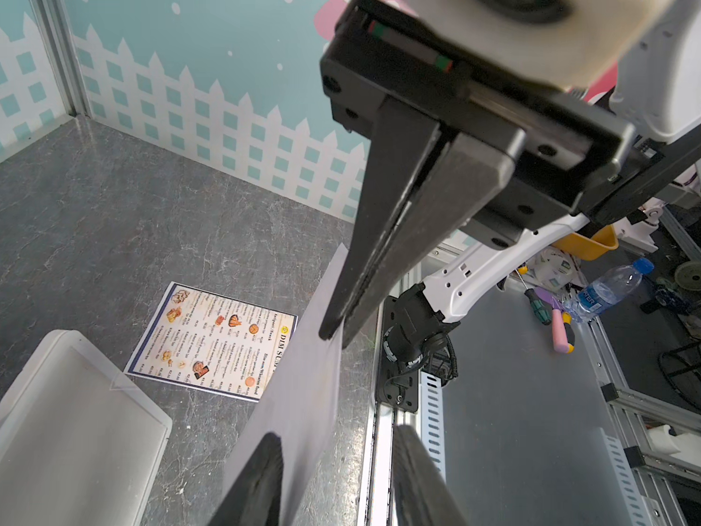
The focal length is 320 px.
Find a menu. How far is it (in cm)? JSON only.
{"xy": [213, 344], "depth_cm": 47.0}
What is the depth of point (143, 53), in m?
0.604
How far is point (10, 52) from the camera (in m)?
0.545
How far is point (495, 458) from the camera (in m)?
0.501
